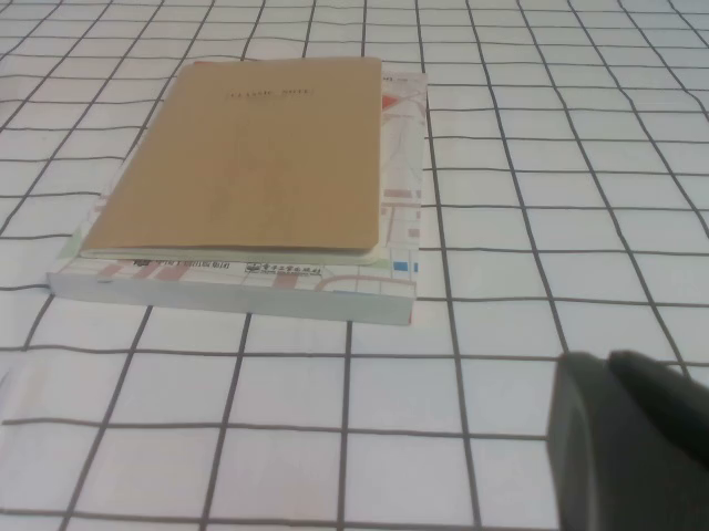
- distance from camera to the spot at x=633, y=392?
1) 2.4 in 2) 3.8 in 3) 1.5 in 4) 0.9 in
- 2) 3.8 in
- Estimate how far from the lens the spot at x=408, y=211 is.
1) 75.6 in 2) 42.9 in 3) 13.8 in 4) 24.3 in
- 3) 13.8 in
- Is the spot at x=115, y=44 more in the foreground than the spot at x=290, y=496?
1) Yes 2) No
- 2) No
- How far is the spot at x=567, y=189 from where the picture was taken?
1) 51.2 in 2) 15.6 in 3) 8.6 in 4) 28.2 in
- 2) 15.6 in
- From the spot at x=408, y=211, how far is the spot at x=55, y=410?
1) 40.1 in 2) 7.5 in 3) 22.9 in 4) 13.1 in
- 2) 7.5 in
- The spot at x=633, y=392 is how far from the spot at x=567, y=189?
1) 12.5 in 2) 47.9 in 3) 6.4 in 4) 24.5 in
- 1) 12.5 in
- Camera-to-spot at x=55, y=410 range?
1) 7.4 in 2) 10.8 in
- 2) 10.8 in
- distance camera the spot at x=80, y=230
1) 13.4 in 2) 24.7 in
- 1) 13.4 in
